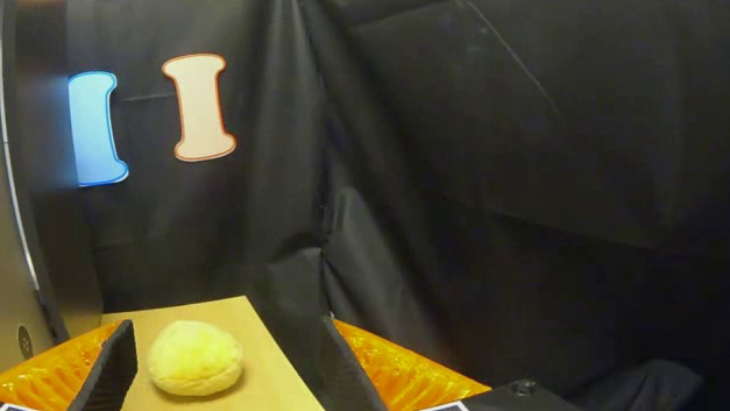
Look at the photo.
real distance the point at (x=401, y=163) to the point at (x=498, y=327) (centimeters) = 42.5
nearer item, the point at (x=313, y=89) vs the point at (x=498, y=327) = point at (x=498, y=327)
distance from camera to the point at (x=446, y=90) (centimeters) = 61.1
the point at (x=366, y=155) vs the point at (x=311, y=199) farther = point at (x=311, y=199)
distance from camera to the point at (x=401, y=163) (centimeters) = 78.2
